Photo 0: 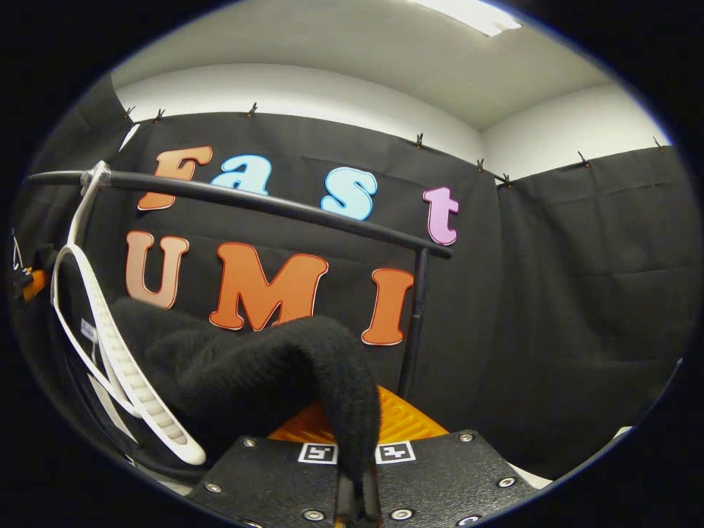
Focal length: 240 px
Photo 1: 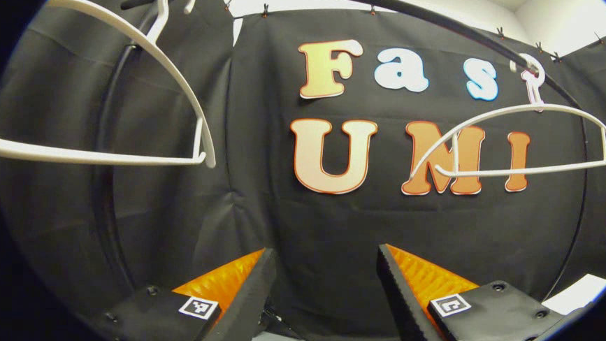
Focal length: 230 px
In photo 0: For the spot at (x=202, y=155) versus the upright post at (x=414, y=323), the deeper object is the spot at (x=202, y=155).
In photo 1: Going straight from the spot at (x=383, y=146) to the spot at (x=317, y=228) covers 467 mm.
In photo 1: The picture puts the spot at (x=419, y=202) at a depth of 798 mm.
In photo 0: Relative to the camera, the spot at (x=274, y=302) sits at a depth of 759 mm.
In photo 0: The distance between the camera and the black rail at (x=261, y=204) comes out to 198 mm.
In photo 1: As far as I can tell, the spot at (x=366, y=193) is 845 mm from the camera.
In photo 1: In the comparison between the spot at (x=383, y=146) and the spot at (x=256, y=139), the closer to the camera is the spot at (x=383, y=146).
